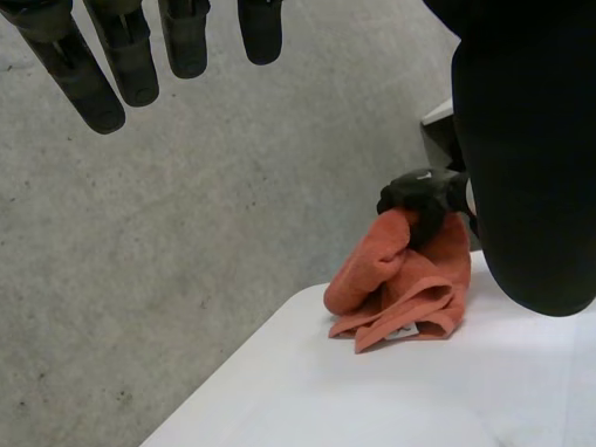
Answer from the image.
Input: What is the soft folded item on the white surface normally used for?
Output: Wiping or drying things
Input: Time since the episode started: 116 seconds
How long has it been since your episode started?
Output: It has been 116 seconds since the episode started.
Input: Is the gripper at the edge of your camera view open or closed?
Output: It is open, with the black fingers spread well apart from the thumb.
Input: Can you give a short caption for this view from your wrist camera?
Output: Orange towel on a white table
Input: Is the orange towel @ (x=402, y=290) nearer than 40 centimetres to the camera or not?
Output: no
